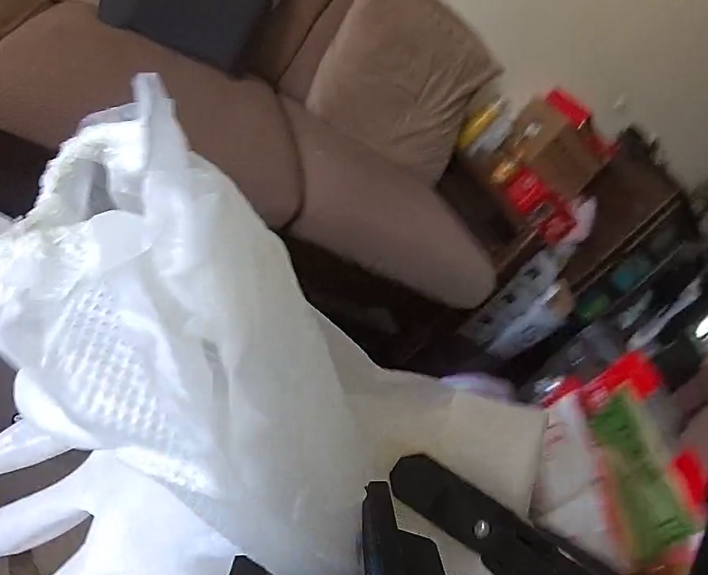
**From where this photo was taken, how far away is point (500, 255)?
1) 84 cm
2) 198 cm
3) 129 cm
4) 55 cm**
3) 129 cm

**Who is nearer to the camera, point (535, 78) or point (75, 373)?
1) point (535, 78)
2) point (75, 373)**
2) point (75, 373)

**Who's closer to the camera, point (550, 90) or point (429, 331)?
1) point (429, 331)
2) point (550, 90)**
1) point (429, 331)

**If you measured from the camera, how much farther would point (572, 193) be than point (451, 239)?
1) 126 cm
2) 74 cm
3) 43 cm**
2) 74 cm

